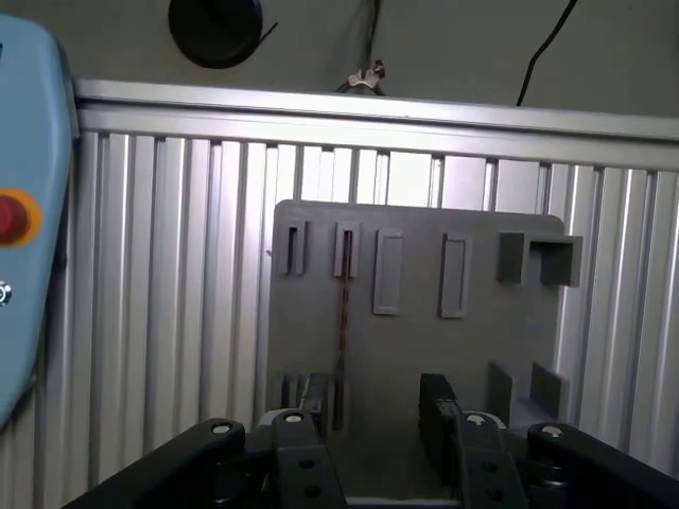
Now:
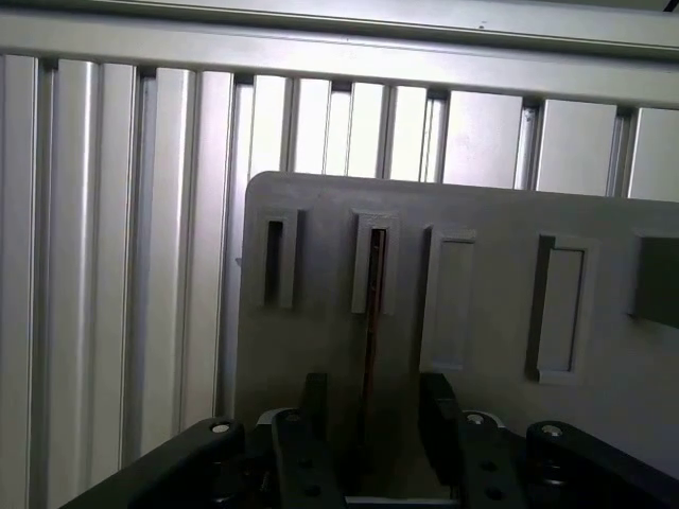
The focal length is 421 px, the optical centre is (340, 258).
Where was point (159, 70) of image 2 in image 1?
[223, 143]
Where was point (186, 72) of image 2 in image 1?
[238, 143]
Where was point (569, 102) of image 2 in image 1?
[459, 157]
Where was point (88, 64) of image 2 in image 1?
[182, 139]
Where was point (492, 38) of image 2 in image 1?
[414, 121]
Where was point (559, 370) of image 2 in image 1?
[454, 309]
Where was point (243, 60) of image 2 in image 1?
[272, 136]
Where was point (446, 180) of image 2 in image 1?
[389, 203]
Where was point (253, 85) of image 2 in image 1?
[277, 150]
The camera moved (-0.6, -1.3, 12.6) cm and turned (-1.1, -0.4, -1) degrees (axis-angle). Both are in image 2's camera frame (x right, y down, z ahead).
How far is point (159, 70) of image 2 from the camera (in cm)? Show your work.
Match in image 1: (223, 143)
Lens distortion: small
Without the rotation = (223, 143) rotated by (1.1, 0.4, 1) degrees = (228, 132)
Disparity in x = 228 - 159 = 69 px
Pixels from centre = 228 - 340 = -112 px
Depth = (focal length × move right - pixels from centre × move ahead) / disparity = (421 × (-0.6) - (-112) × 12.6) / 69 = (-252.6 - (-1411.2)) / 69 = 1158.6 / 69 = 16.8 cm
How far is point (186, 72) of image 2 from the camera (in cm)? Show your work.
Match in image 1: (238, 143)
Lens distortion: small
Without the rotation = (238, 143) rotated by (1.1, 0.4, 1) degrees = (243, 133)
Disparity in y = 133 - 72 = 61 px
Pixels from centre = 133 - 258 = -125 px
Depth = (focal length × move down - pixels from centre × move ahead) / disparity = (421 × (-1.3) - (-125) × 12.6) / 61 = (-547.3 - (-1575)) / 61 = 1027.7 / 61 = 16.8 cm
